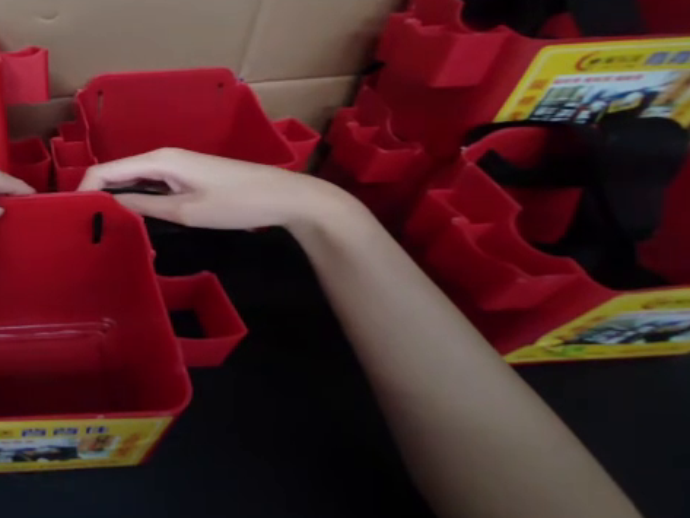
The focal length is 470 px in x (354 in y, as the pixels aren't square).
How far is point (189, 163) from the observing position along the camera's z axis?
245mm

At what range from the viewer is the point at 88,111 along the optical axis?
1.131 ft

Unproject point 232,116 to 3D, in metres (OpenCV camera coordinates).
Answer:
(-0.068, -0.154, 0.430)

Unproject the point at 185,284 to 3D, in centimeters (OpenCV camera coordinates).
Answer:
(-6.9, 2.4, 26.6)

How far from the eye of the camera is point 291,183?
0.261 meters

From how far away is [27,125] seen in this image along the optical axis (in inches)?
12.87

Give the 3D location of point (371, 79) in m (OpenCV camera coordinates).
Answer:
(0.039, -0.196, 0.460)

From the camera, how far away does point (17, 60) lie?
0.209 meters

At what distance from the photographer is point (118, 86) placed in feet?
1.118

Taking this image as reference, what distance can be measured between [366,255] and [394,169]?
0.642 feet

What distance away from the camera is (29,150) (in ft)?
0.993

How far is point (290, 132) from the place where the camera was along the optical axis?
436 millimetres

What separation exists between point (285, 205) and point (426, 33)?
20.5 centimetres

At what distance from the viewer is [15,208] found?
20.6 centimetres

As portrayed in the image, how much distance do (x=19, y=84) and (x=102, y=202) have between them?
0.110m
